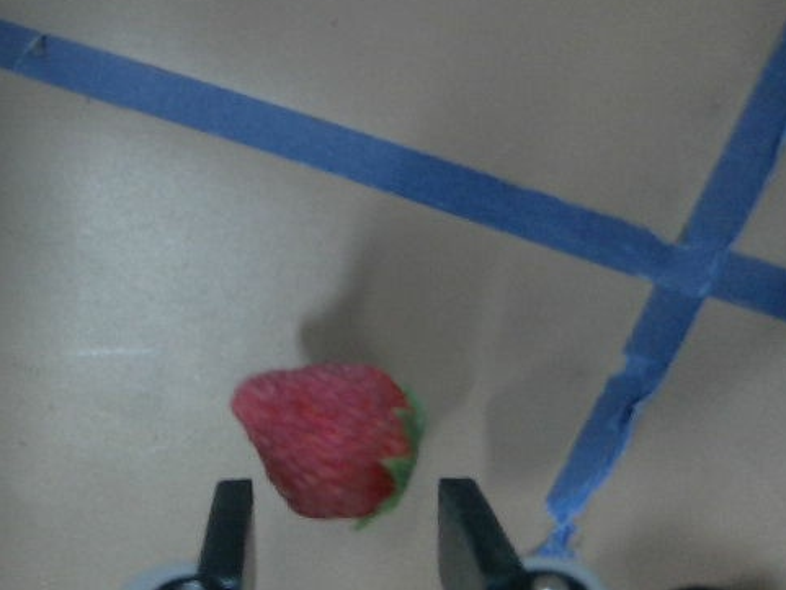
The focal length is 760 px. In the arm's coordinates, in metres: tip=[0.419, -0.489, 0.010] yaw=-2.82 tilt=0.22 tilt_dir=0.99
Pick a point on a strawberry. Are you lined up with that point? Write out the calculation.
Strawberry: at (329, 440)
Spot straight below the gripper: (352, 490)
Error right in the picture ≈ -0.002 m
Error up in the picture ≈ 0.026 m
Picture right, in the arm's axes = (cos(yaw), sin(yaw)) = (cos(-2.82), sin(-2.82)) = (-0.949, -0.316)
Picture up, in the arm's axes = (-sin(yaw), cos(yaw)) = (0.316, -0.949)
Move = error right × picture right + error up × picture up = -0.002 × (-0.949, -0.316) + 0.026 × (0.316, -0.949) = (0.010, -0.024) m
Goal = tip + move = (0.419, -0.489) + (0.010, -0.024) = (0.429, -0.513) m
Length of the move = √(0.010² + (-0.024)²) = 0.026 m
Lined up (within 0.02 m)? 0.026 ≥ 0.02, so no
